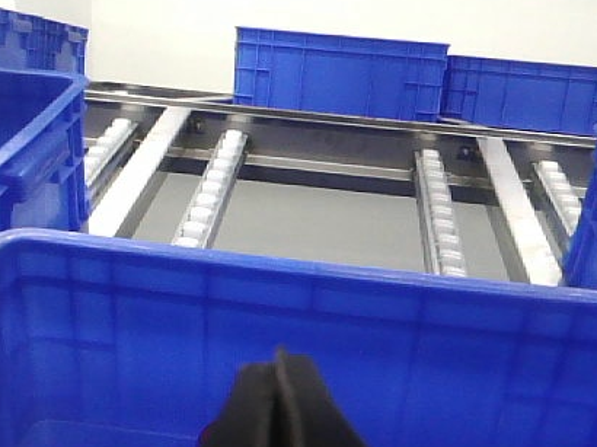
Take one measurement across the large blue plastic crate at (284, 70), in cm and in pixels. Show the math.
Physical span ≈ 39.9 cm
Edges: (236, 66), (442, 83)
Apparent span = sqrt((442 - 236)^2 + (83 - 66)^2) = 207 px
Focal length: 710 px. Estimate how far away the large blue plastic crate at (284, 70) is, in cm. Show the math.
Distance = focal length * physical span / apparent span = 710 * 39.9 / 207 = 136.9 cm
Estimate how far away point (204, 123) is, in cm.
108.8
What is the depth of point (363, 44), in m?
1.361
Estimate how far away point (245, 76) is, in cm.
140.0
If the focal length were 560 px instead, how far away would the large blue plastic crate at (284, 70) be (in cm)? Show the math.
Distance = focal length * physical span / apparent span = 560 * 39.9 / 207 = 107.9 cm
